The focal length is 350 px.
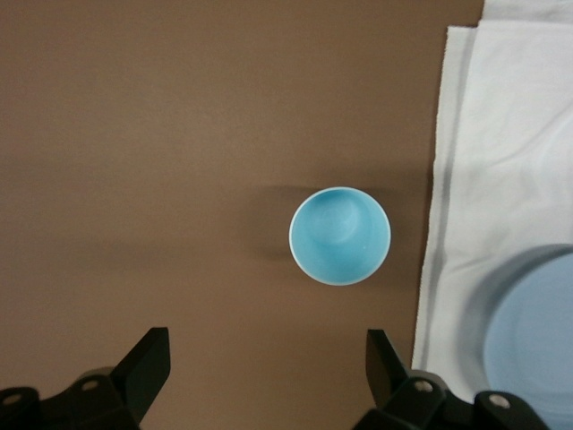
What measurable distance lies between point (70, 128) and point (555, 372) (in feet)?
1.796

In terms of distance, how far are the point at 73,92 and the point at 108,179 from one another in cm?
8.9

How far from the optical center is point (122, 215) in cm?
35.6

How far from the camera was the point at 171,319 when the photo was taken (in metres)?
0.373

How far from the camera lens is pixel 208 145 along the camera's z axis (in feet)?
1.114

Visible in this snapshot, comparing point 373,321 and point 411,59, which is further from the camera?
point 373,321

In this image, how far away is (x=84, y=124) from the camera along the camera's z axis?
342 mm

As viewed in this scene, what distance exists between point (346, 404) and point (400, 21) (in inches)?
15.38

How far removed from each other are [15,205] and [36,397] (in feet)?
1.117

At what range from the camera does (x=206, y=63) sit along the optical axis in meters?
0.326

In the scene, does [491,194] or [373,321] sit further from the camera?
[373,321]

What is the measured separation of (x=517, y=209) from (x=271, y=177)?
239mm

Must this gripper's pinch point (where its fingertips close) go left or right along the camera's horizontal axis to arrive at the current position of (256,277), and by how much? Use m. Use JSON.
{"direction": "left", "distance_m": 0.024}

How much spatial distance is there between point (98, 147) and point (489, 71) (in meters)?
0.379

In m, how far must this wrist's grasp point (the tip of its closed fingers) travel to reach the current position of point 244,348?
0.227

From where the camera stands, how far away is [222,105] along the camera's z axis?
0.332 meters

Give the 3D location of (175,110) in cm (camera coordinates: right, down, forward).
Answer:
(-11.0, -10.5, 33.5)

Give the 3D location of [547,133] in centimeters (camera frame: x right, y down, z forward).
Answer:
(23.8, -7.9, 31.6)

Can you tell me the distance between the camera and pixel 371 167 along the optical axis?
1.100 feet

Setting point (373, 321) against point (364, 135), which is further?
point (373, 321)

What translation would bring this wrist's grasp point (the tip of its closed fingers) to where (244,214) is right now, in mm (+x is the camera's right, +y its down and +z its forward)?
(-34, -67, 185)

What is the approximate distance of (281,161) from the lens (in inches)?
13.34

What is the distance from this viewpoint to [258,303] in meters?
0.365

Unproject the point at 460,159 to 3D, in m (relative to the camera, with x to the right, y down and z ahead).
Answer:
(0.162, -0.056, 0.326)

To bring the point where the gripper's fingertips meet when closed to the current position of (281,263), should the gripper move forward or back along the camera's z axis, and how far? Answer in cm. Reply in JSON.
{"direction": "forward", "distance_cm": 19.2}
